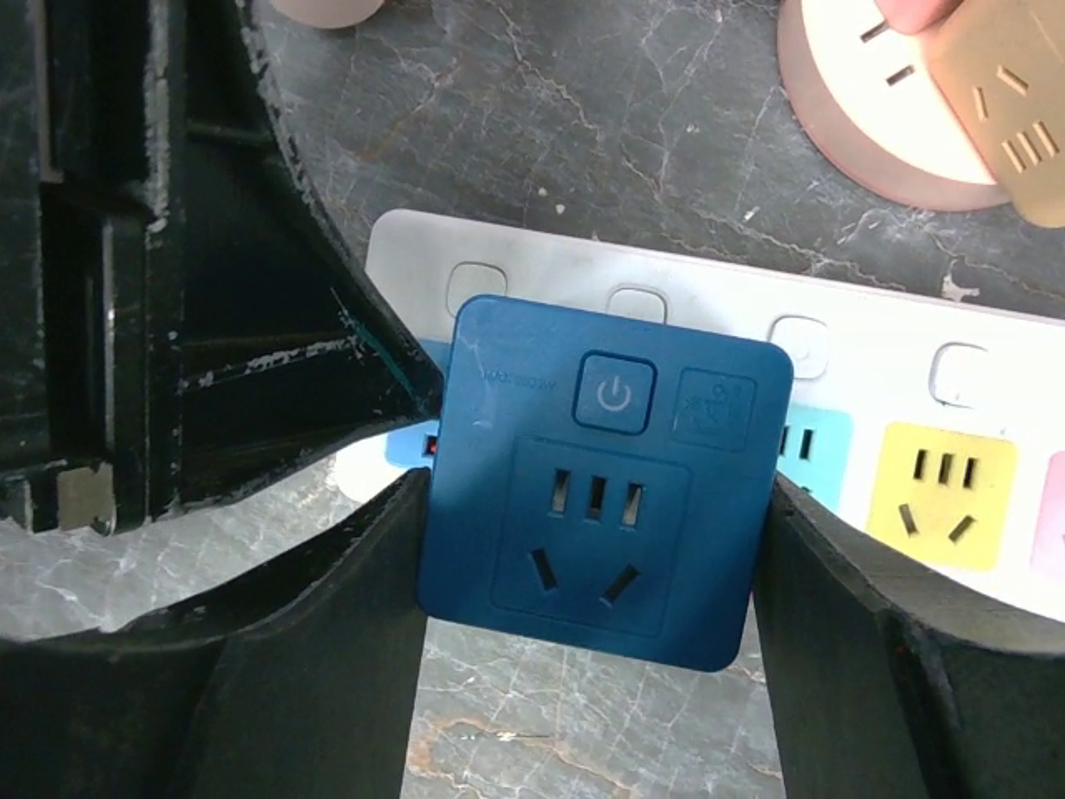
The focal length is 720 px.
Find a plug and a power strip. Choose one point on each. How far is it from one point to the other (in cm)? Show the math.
Plug: at (598, 475), depth ≈ 12.2 cm
Power strip: at (1030, 357), depth ≈ 17.9 cm
Offset across the image ≈ 11.0 cm
Depth offset = 17.9 - 12.2 = 5.7 cm
Total distance = √(offset across the image² + depth offset²) = √(11.0² + 5.7²) = 12.4 cm
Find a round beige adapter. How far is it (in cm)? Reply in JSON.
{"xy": [882, 117], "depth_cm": 18.0}
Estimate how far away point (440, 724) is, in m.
0.22
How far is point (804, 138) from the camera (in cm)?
20.9
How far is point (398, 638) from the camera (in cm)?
11.4
